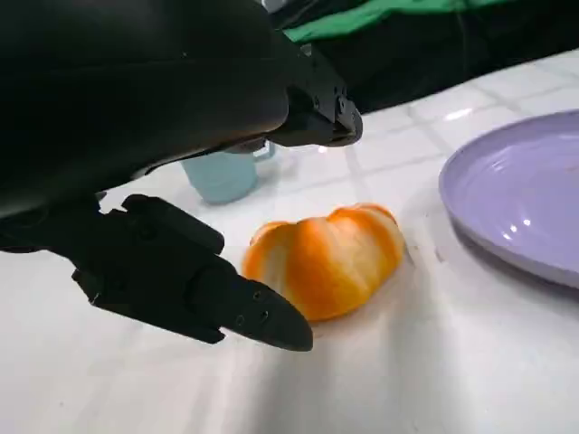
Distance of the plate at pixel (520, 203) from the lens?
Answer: Maybe 0.236 metres.
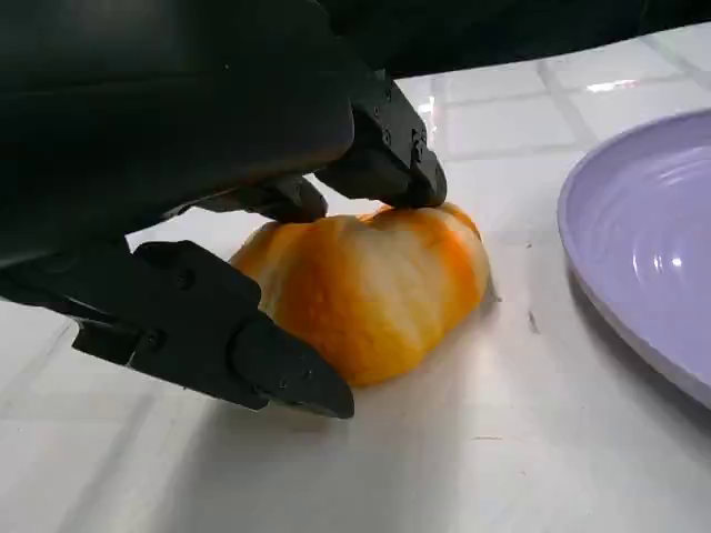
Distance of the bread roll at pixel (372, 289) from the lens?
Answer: Maybe 0.133 metres.
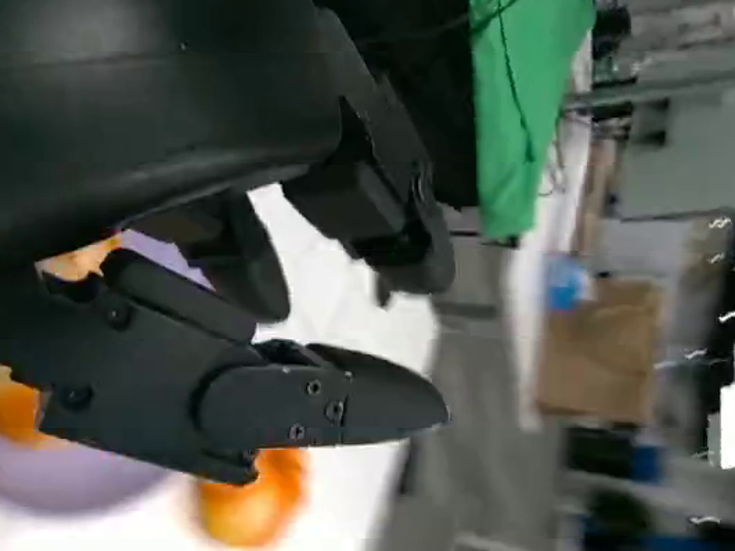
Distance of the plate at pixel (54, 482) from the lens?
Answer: Maybe 0.259 metres.
